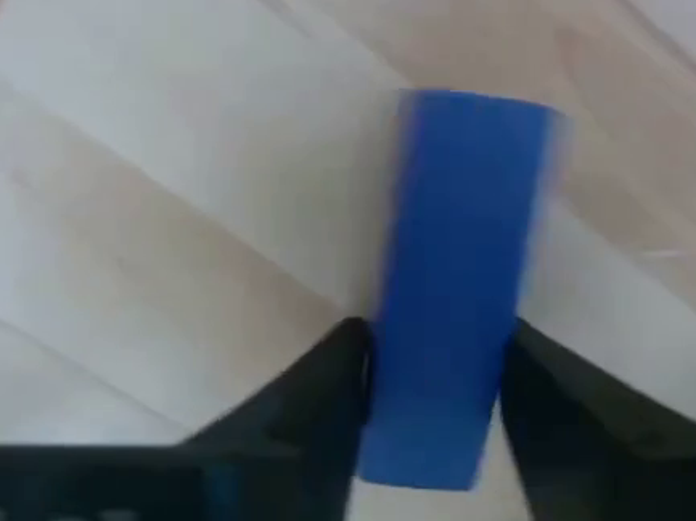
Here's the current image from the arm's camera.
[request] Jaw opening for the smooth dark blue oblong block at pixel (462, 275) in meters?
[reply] Close to 0.023 metres.
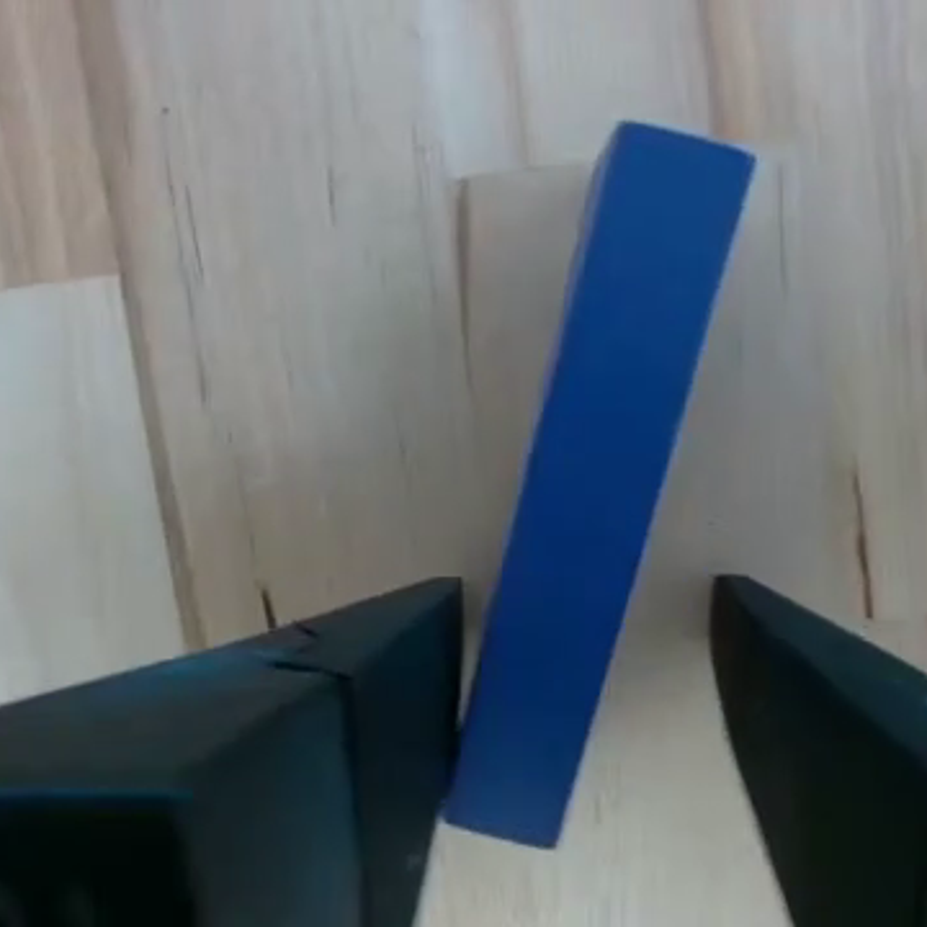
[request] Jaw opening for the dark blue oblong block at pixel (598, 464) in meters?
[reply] Close to 0.014 metres.
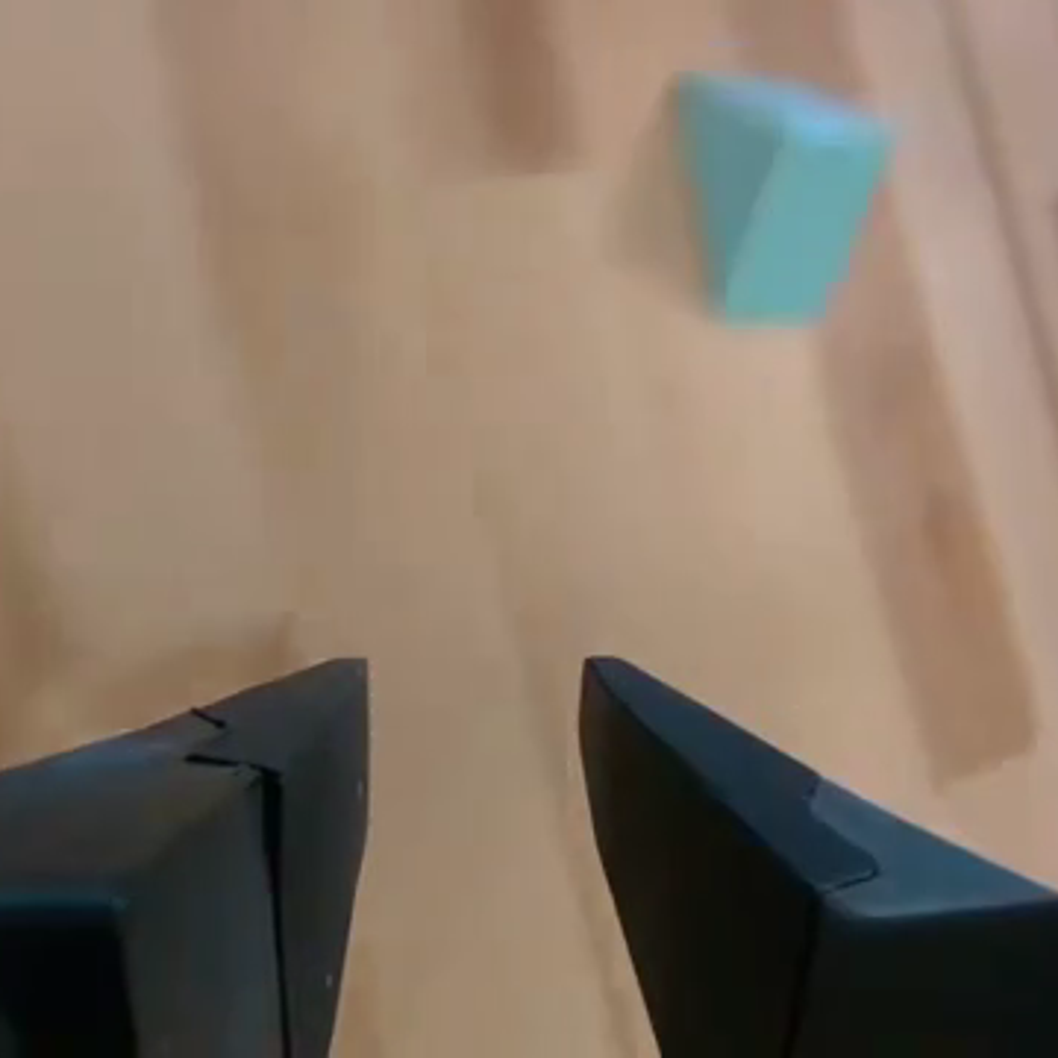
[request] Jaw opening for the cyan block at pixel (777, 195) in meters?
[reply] Close to 0.039 metres.
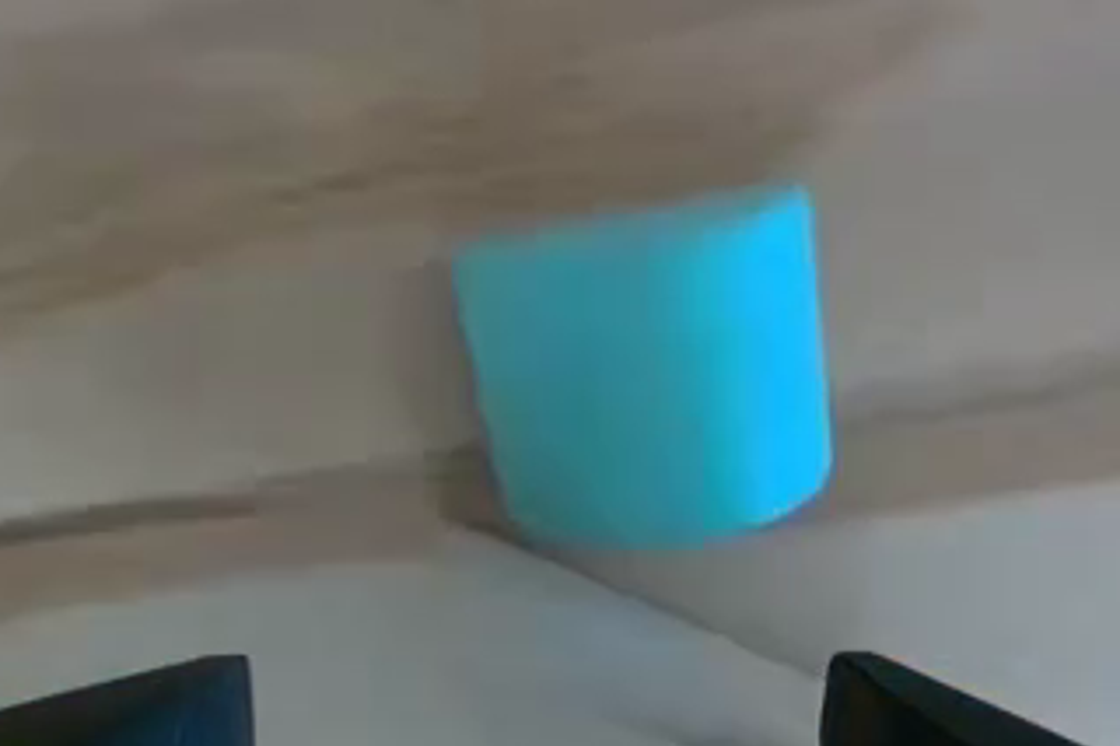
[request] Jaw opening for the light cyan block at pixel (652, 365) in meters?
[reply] Close to 0.036 metres.
